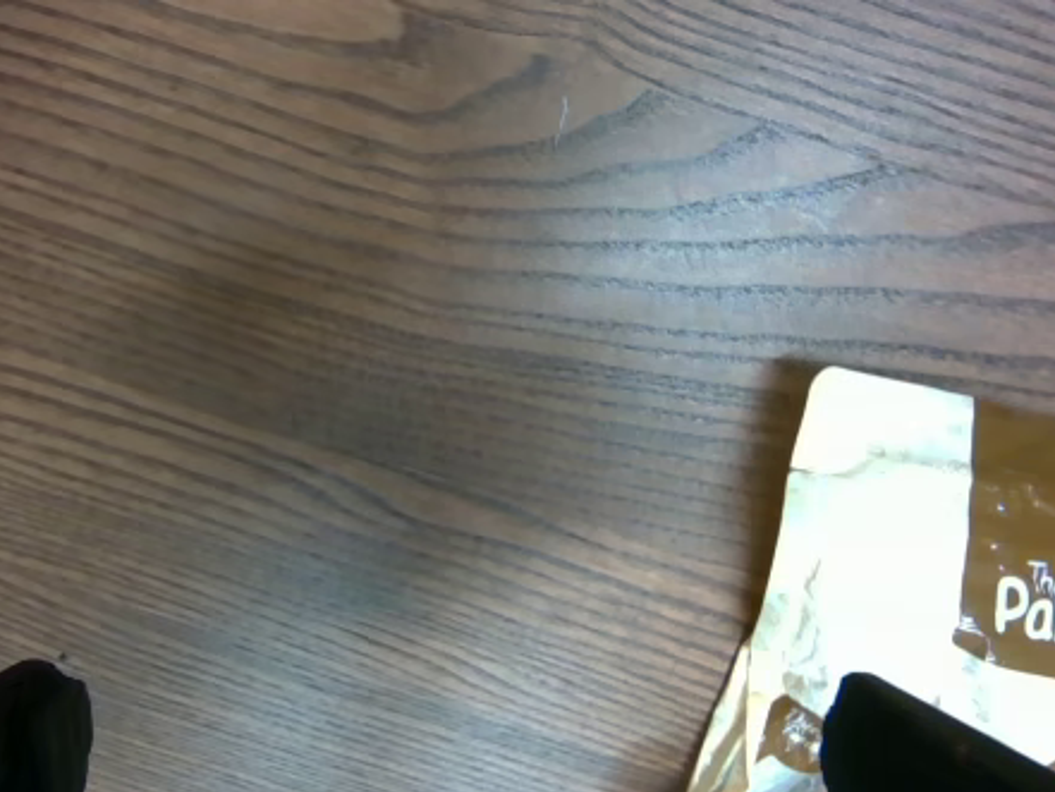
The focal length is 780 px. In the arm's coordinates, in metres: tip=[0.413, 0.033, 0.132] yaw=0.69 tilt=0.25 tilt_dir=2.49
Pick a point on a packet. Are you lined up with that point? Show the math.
Packet: at (984, 575)
Spot straight below the gripper: (474, 447)
Gap right in the picture ≈ 0.128 m
Gap up in the picture ≈ -0.021 m
Picture right, in the arm's axes = (cos(yaw), sin(yaw)) = (cos(0.69), sin(0.69)) = (0.771, 0.637)
Picture up, in the arm's axes = (-sin(yaw), cos(yaw)) = (-0.637, 0.771)
Move = gap right × picture right + gap up × picture up = 0.128 × (0.771, 0.637) + (-0.021) × (-0.637, 0.771) = (0.112, 0.065) m
Goal = tip + move = (0.413, 0.033) + (0.112, 0.065) = (0.525, 0.098) m
Length of the move = √(0.112² + 0.065²) = 0.129 m
Lined up (within 0.02 m)? 0.129 ≥ 0.02, so no
